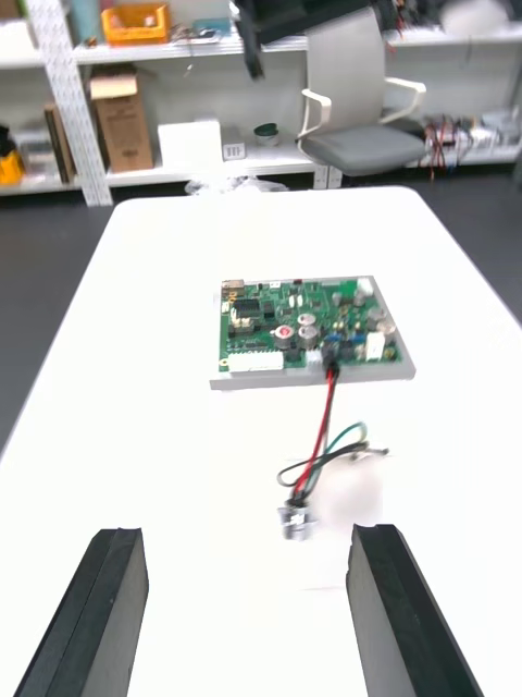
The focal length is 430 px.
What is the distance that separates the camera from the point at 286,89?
275.4cm

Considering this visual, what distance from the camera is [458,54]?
2699mm

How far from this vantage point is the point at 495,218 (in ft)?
7.872

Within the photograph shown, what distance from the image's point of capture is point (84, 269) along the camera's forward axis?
216.6 cm

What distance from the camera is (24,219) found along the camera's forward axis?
262.4cm

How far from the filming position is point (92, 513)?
45.8cm

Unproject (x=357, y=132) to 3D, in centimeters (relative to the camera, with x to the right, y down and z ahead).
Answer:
(51.8, -111.3, 219.9)

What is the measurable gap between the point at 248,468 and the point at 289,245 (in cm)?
53.2

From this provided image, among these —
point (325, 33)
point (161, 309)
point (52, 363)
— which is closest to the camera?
point (52, 363)

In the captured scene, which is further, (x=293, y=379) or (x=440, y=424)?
(x=440, y=424)

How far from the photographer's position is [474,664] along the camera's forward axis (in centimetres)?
35.0

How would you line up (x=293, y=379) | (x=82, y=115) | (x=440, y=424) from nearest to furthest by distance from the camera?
(x=293, y=379)
(x=440, y=424)
(x=82, y=115)

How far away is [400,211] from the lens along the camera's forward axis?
99.4cm

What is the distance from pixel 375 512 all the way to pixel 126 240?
29.18 inches

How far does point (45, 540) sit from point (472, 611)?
41.8 centimetres

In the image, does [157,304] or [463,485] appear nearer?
[463,485]

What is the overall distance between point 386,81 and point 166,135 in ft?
4.035

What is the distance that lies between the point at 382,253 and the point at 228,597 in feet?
2.247

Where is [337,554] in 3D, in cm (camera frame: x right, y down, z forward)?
(7.9, 20.6, 41.9)

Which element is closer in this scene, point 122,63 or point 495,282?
point 495,282

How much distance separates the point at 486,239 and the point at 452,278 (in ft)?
5.677

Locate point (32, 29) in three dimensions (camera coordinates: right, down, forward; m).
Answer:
(-1.133, -1.596, 2.125)

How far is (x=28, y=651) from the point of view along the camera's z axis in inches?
14.34
